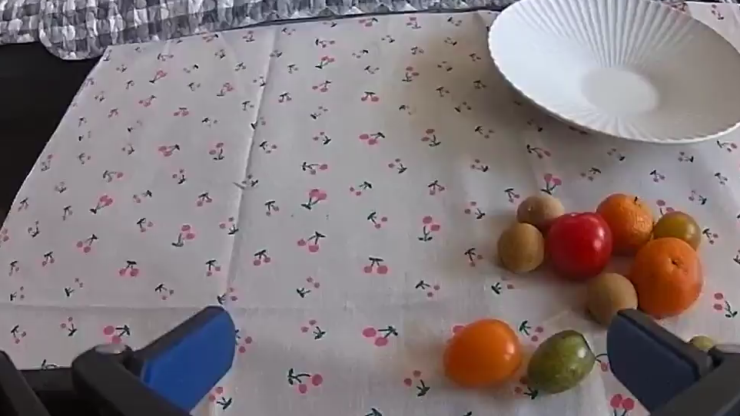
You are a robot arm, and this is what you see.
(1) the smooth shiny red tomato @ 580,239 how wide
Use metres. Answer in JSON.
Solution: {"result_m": 0.04}
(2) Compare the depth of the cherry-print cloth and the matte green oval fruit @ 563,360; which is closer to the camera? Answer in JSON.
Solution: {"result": "matte green oval fruit"}
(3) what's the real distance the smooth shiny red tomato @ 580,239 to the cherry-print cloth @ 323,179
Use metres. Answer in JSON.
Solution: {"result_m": 0.17}
